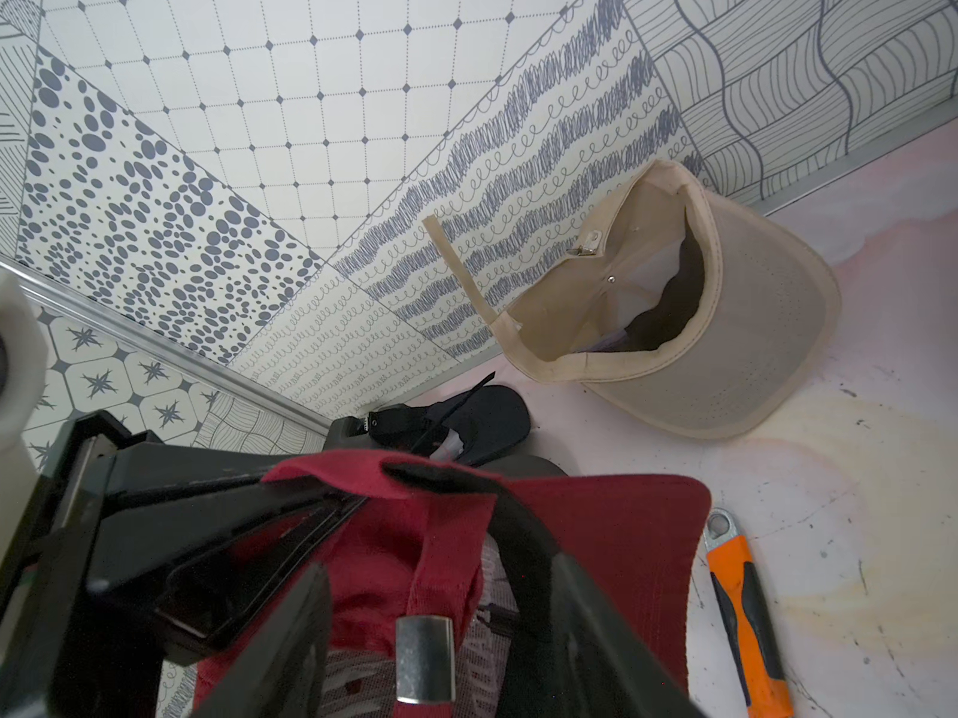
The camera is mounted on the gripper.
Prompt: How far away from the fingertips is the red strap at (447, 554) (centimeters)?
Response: I estimate 3.4 centimeters.

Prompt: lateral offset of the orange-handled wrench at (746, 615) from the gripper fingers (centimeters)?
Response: 20.4 centimeters to the right.

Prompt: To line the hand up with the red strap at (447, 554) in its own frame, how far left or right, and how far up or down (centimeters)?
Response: To line the gripper up with the red strap at (447, 554) in its own frame, it should move 0.3 centimeters to the right and 2.3 centimeters down.

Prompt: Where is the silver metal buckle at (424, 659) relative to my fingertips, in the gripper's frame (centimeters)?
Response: Move 0.4 centimeters to the left, 4.4 centimeters down and 0.7 centimeters forward.

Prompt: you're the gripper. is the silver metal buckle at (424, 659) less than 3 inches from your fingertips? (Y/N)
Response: Y

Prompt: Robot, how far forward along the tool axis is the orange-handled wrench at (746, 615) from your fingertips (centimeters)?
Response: The orange-handled wrench at (746, 615) is 10.4 centimeters ahead.

